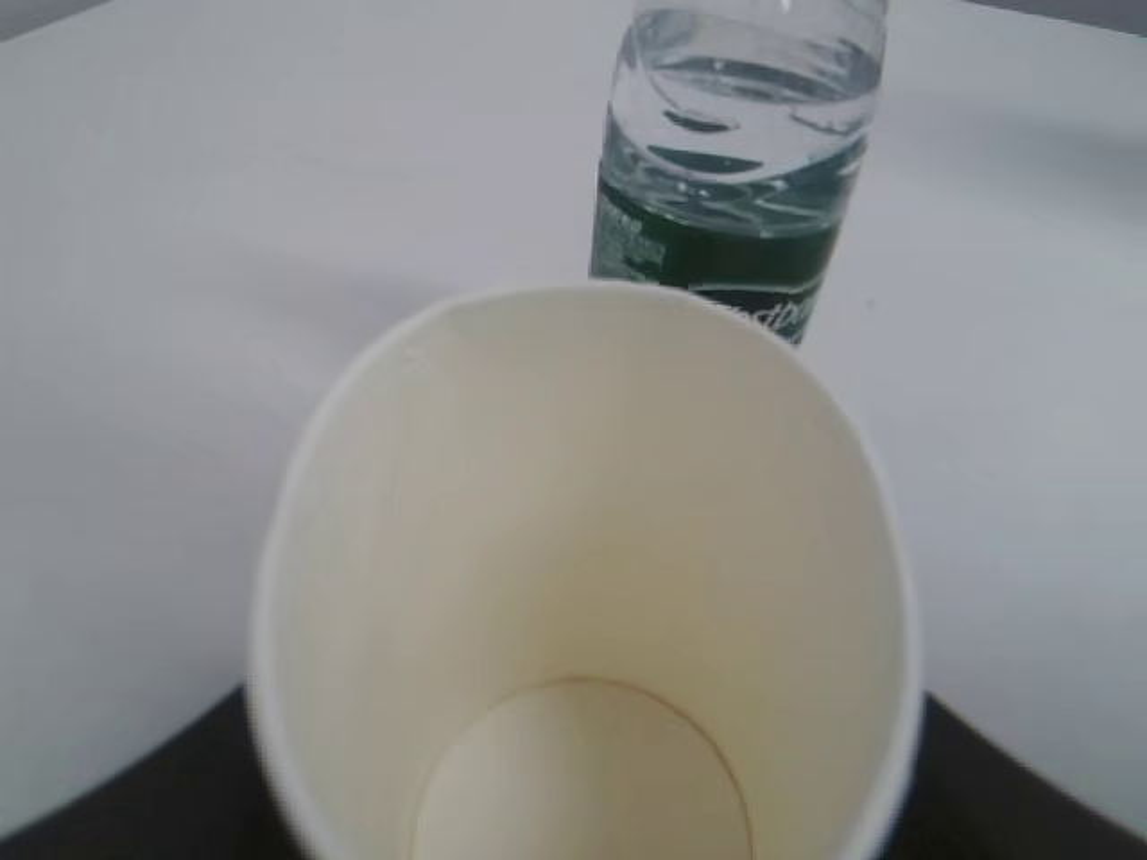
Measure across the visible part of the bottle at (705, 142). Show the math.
True size ~ 6.0 cm
Endpoints: (606, 121), (855, 175)
Size in the image = sqrt((855 - 606)**2 + (175 - 121)**2) = 255 px
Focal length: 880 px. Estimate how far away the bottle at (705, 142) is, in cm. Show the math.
Depth = focal length * true size / size in the image = 880 * 6.0 / 255 = 20.7 cm
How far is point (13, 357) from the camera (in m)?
0.266
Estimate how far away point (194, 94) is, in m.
0.418
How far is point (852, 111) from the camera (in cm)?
19.8
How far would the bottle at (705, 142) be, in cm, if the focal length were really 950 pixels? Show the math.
Depth = focal length * true size / size in the image = 950 * 6.0 / 255 = 22.4 cm
